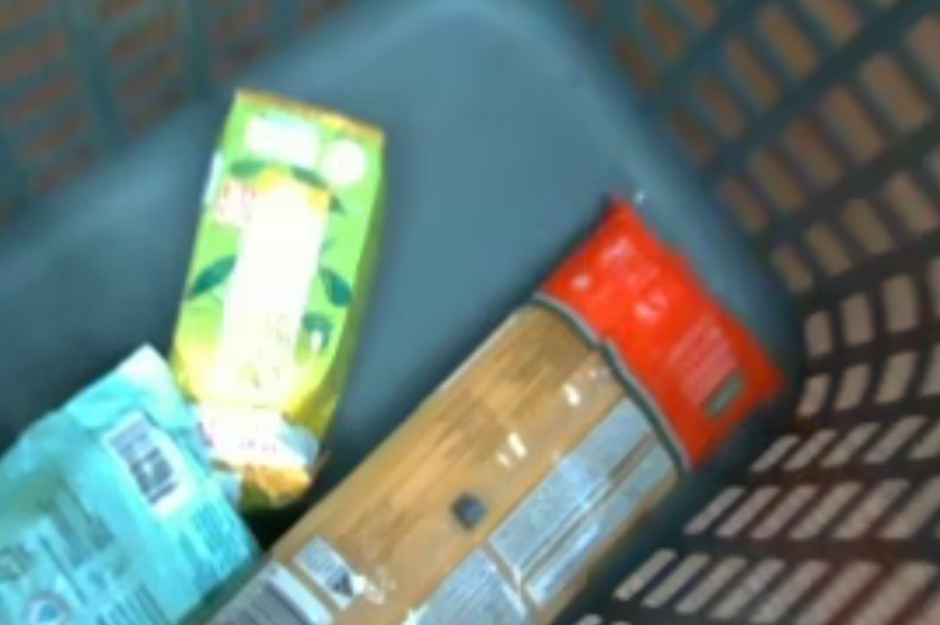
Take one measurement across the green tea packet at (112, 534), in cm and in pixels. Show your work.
Physical size ≈ 7.2 cm
Edges: (2, 616), (207, 464)
Size in pixels = sqrt((207 - 2)^2 + (616 - 464)^2) = 255 px
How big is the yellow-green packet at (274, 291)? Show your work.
Physical size ≈ 12.8 cm
Edges: (236, 478), (313, 109)
Size in pixels = sqrt((313 - 236)^2 + (478 - 109)^2) = 377 px
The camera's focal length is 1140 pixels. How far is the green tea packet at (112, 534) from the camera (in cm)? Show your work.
Depth = focal length * physical size / size in pixels = 1140 * 7.2 / 255 = 32.2 cm
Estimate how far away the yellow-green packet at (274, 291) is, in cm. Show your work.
Depth = focal length * physical size / size in pixels = 1140 * 12.8 / 377 = 38.7 cm
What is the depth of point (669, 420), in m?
0.410
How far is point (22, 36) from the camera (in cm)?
28.9
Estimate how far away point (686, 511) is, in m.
0.434
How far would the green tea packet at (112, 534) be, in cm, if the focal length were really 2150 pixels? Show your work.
Depth = focal length * physical size / size in pixels = 2150 * 7.2 / 255 = 60.7 cm
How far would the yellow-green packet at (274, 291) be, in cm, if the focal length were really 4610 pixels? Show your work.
Depth = focal length * physical size / size in pixels = 4610 * 12.8 / 377 = 156.5 cm
